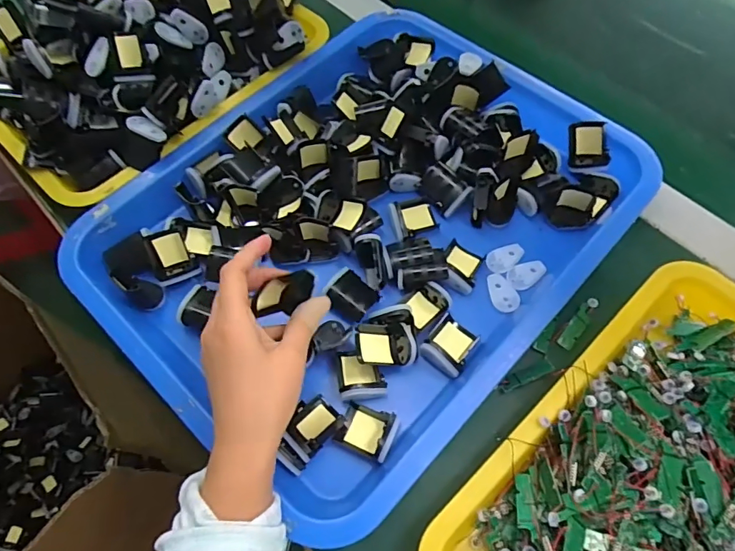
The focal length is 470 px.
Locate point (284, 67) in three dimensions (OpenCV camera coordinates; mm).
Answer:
(-85, -213, 489)

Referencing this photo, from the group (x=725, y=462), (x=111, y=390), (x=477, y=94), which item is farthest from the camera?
(x=111, y=390)

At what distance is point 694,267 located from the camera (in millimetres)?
384

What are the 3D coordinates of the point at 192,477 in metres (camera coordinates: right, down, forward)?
(-0.116, 0.134, 0.308)

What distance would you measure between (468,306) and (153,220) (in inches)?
11.44

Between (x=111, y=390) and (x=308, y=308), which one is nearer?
(x=308, y=308)

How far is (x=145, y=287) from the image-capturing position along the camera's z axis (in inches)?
15.81

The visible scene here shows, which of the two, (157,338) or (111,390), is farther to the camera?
(111,390)

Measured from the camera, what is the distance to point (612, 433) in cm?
31.9

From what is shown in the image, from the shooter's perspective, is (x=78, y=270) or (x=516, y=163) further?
(x=516, y=163)

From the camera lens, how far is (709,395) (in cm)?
32.8

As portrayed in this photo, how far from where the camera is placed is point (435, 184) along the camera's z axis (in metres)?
0.441

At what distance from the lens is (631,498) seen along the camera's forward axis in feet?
0.979

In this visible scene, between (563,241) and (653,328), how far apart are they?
101 mm

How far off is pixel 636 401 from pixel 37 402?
3.673 feet

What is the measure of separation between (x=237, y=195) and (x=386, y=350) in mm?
188

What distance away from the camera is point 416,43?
52.1cm

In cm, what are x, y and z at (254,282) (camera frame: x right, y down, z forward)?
(-7.7, 0.5, 32.1)

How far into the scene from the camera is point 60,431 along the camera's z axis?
960 millimetres

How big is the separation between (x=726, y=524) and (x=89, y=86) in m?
0.610

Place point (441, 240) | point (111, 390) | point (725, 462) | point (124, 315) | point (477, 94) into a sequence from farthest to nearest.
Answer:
point (111, 390) → point (477, 94) → point (441, 240) → point (124, 315) → point (725, 462)

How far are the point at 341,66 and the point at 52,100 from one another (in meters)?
0.279

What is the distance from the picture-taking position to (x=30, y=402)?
98.2cm
